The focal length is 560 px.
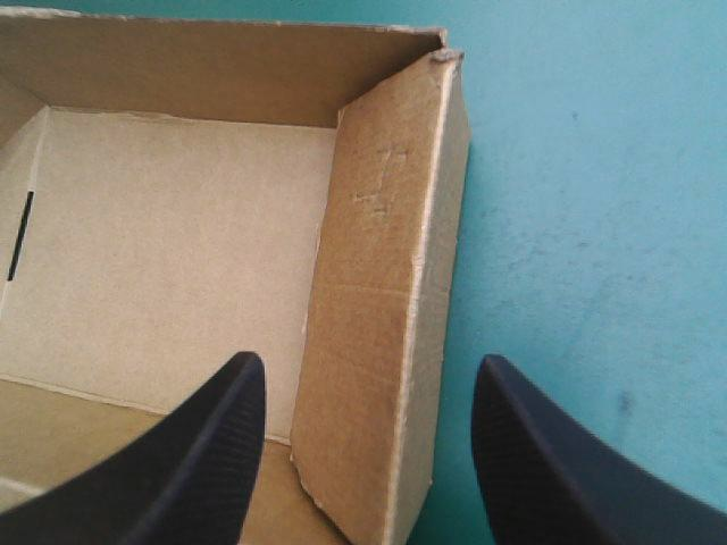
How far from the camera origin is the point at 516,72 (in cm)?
31.0

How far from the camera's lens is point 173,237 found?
0.337m

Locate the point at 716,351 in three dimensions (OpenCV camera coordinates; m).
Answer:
(0.161, 0.048, 0.258)

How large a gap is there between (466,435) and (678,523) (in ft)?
0.730

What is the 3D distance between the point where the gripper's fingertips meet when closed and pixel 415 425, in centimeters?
10.0

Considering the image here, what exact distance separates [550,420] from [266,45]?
20.9cm

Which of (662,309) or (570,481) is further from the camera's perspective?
(662,309)

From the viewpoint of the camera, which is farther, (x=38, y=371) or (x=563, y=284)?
(x=38, y=371)

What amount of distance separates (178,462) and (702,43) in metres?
0.320

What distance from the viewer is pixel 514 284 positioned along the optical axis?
286 millimetres

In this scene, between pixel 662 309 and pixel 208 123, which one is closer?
pixel 662 309

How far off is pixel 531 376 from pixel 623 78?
0.161 metres

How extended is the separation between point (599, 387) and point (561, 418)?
0.638ft

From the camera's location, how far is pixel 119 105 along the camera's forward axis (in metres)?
0.354

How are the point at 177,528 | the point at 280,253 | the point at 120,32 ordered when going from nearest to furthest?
the point at 177,528, the point at 120,32, the point at 280,253

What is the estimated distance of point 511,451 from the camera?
9.5cm

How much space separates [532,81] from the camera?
1.005 feet

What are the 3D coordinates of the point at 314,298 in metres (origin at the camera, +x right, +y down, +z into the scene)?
(-0.025, 0.027, 0.292)

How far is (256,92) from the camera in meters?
0.297

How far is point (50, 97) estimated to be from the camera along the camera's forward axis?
36.1 centimetres

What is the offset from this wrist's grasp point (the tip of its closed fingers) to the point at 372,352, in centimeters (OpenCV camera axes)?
(0.2, 0.9, 9.4)

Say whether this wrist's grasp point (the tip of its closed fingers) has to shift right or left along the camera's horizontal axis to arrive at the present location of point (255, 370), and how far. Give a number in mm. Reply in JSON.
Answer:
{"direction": "left", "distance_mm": 22}

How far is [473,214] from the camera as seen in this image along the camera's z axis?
0.979 feet

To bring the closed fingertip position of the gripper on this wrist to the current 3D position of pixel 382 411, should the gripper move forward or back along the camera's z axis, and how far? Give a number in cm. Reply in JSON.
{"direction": "forward", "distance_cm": 7.9}

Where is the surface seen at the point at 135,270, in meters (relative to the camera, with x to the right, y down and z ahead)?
(-0.136, 0.015, 0.338)

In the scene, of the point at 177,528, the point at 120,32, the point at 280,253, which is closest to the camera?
the point at 177,528

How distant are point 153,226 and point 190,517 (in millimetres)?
289
